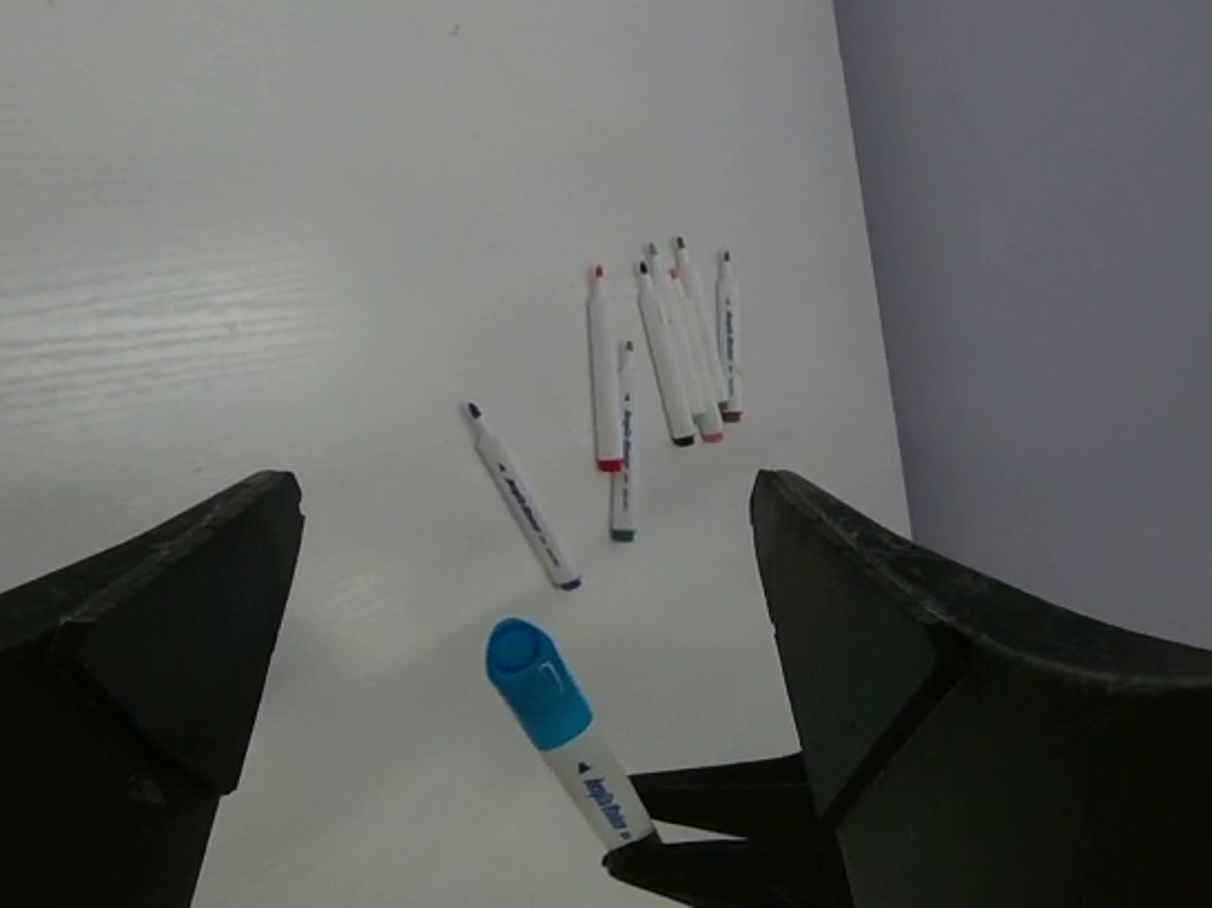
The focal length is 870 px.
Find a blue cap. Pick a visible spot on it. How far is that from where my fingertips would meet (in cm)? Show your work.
Where the fingertips would meet: at (523, 483), depth: about 14.9 cm
Blue cap: at (530, 674), depth: about 15.1 cm
Ahead = object depth - fingertip depth = 15.1 - 14.9 = 0.2 cm
Right of the fingertips: about 0.1 cm
Down from the fingertips: about 3.4 cm
Straight-line distance = sqrt(ahead^2 + right^2 + down^2) = sqrt(0.2^2 + 0.1^2 + 3.4^2) = 3.4 cm
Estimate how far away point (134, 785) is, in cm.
9.2
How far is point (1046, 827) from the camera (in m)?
0.06
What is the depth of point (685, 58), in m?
0.56
